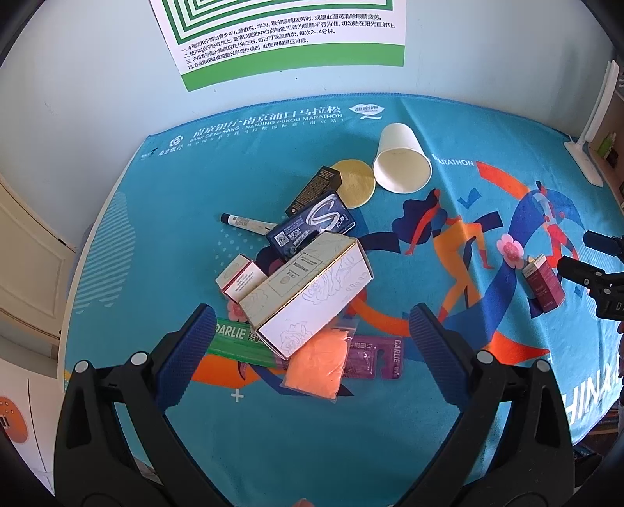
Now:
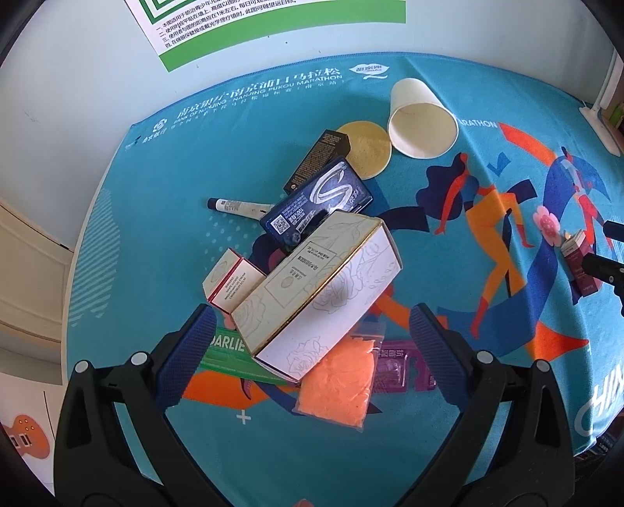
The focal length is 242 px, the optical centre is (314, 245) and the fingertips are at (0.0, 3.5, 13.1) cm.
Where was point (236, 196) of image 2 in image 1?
[245, 214]
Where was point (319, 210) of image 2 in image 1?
[312, 230]
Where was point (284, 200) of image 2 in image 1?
[286, 221]
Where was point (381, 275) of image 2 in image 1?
[355, 281]
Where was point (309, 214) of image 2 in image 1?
[304, 233]
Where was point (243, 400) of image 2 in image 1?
[239, 380]
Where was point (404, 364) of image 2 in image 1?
[373, 355]
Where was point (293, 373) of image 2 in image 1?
[284, 350]
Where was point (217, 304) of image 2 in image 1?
[229, 294]
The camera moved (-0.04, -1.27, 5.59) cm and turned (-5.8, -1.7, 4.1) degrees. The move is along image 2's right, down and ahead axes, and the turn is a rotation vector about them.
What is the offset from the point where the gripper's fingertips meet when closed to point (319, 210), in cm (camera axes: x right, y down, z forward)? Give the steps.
In image 1: (312, 230)
Lens distortion: small
Corrected for the turn = (312, 230) rotated by (5.8, 1.7, -4.1) degrees = (317, 205)
Disparity in y = 205 − 210 = -5 px, too small to triangulate
Depth ≈ 19.3 cm
Right of the camera = (x − centre x) × depth / focal length = (319 − 314) × 19.3 / 242 = 0.4 cm
Down from the camera = (y − centre y) × depth / focal length = (210 − 245) × 19.3 / 242 = -2.8 cm
Offset = (right, down, depth) − fingertips = (0.4, -2.8, 19.3) − (0.0, 3.5, 13.1) = (0.4, -6.3, 6.2) cm
Between the fingers? no
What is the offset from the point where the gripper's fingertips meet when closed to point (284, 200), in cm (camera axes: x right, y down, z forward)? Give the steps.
In image 1: (286, 221)
Lens distortion: small
Corrected for the turn = (286, 221) rotated by (5.8, 1.7, -4.1) degrees = (290, 198)
Disparity in x = 290 − 284 = 6 px, too small to triangulate
Depth ≈ 18.7 cm
Right of the camera = (x − centre x) × depth / focal length = (284 − 314) × 18.7 / 242 = -2.3 cm
Down from the camera = (y − centre y) × depth / focal length = (200 − 245) × 18.7 / 242 = -3.5 cm
Offset = (right, down, depth) − fingertips = (-2.3, -3.5, 18.7) − (0.0, 3.5, 13.1) = (-2.3, -7.0, 5.6) cm
Between the fingers? no
